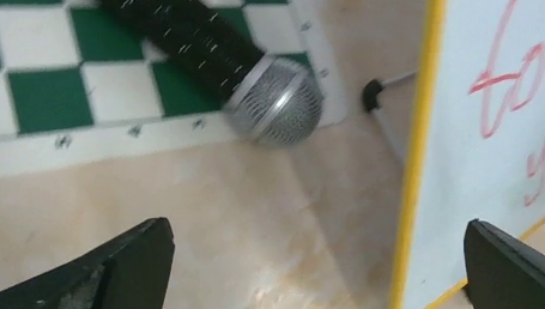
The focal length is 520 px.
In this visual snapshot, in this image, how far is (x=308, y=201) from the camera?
32.2 centimetres

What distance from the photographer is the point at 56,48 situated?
291 mm

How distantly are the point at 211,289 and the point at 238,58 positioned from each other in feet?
0.42

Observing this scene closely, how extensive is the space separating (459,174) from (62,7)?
23.5 cm

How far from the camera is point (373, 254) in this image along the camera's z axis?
1.074 feet

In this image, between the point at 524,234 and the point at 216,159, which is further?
the point at 524,234

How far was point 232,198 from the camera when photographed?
0.994ft

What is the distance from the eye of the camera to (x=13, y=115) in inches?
10.65

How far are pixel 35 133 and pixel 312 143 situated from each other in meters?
0.16

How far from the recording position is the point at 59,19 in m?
0.30

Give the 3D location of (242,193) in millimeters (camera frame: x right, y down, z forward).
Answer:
(-17, 23, 306)

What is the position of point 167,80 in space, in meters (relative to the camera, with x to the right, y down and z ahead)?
(-0.061, -0.043, 0.311)

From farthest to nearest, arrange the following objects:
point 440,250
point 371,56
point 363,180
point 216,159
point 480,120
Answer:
point 371,56, point 363,180, point 216,159, point 440,250, point 480,120

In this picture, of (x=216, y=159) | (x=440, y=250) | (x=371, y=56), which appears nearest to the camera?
(x=440, y=250)

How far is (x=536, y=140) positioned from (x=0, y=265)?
0.29 m

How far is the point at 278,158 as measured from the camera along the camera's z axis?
1.065ft

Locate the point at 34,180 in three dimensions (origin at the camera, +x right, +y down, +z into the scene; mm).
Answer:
(-117, 13, 265)

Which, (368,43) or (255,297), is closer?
(255,297)

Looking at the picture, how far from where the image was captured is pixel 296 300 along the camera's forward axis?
0.30 metres

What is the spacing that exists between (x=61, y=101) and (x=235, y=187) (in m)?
0.10

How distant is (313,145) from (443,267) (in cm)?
11.2

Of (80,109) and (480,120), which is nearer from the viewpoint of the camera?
(480,120)

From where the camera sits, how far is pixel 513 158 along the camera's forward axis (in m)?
0.29
